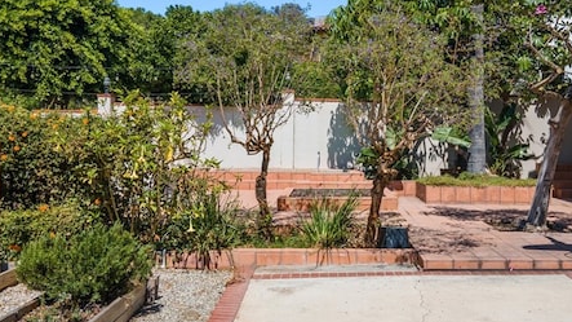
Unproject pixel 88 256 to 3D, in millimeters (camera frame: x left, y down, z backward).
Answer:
(1690, 821, -5092)

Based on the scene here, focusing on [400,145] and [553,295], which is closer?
[553,295]

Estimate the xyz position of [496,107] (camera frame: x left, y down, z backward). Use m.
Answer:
(-6.33, -1.59, -16.61)

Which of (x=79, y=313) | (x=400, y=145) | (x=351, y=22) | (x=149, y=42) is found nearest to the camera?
(x=79, y=313)

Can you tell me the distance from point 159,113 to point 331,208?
2650 millimetres

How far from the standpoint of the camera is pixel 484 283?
6.23 meters

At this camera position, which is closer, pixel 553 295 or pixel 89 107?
pixel 553 295

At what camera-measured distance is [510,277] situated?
255 inches

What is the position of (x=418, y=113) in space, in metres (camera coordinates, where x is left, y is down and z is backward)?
(-1.81, -0.65, -7.60)

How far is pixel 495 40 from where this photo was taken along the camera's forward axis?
9663 mm

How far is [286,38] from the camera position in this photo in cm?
864

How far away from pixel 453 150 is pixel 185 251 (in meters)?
11.6

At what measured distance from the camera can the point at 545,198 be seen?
9.02 meters

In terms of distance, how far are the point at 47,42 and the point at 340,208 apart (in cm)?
1629

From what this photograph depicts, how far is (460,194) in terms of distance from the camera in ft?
42.7

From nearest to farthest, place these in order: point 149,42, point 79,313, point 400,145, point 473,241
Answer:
point 79,313
point 400,145
point 473,241
point 149,42

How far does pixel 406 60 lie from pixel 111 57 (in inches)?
678

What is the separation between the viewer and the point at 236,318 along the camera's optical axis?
5289 mm

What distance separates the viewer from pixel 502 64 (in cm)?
1173

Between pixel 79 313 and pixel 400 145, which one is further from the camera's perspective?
pixel 400 145

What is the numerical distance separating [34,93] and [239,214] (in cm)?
1490

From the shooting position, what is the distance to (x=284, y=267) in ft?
23.5

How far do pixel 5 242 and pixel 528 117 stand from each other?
14305 millimetres
